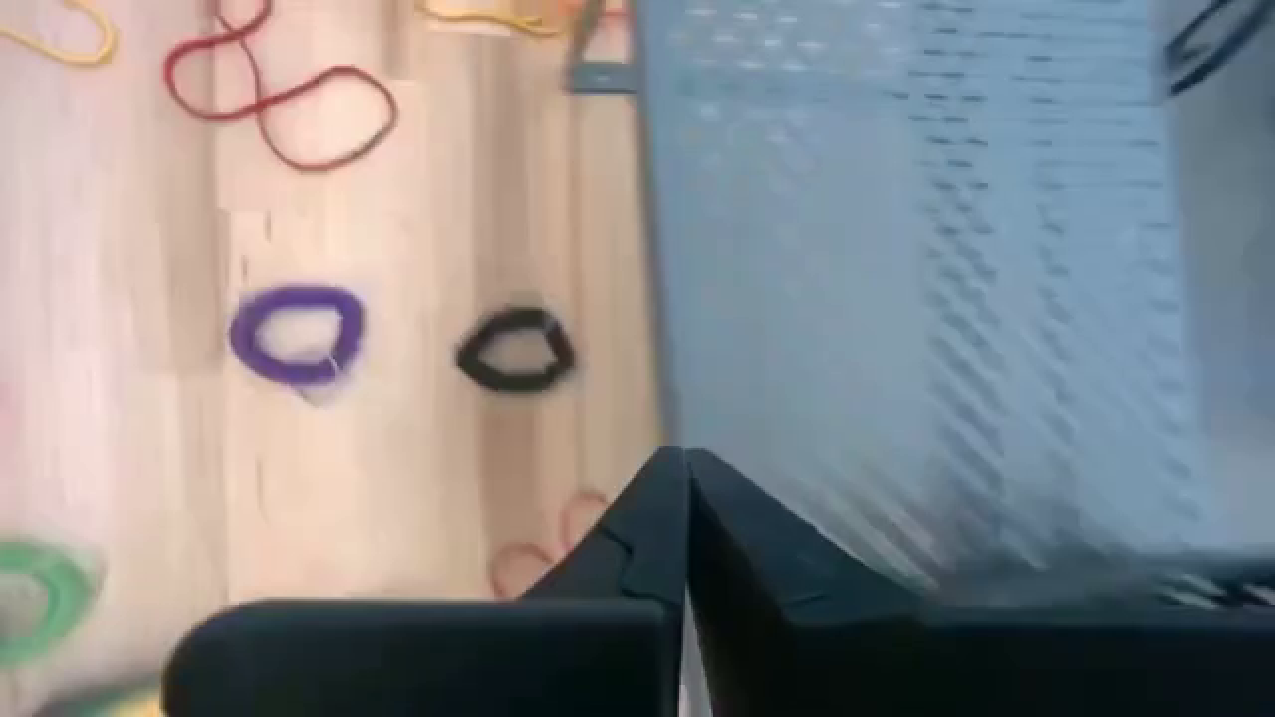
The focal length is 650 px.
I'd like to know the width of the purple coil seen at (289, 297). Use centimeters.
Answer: About 6 cm.
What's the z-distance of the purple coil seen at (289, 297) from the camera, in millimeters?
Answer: It's roughly 291 mm from the lens.
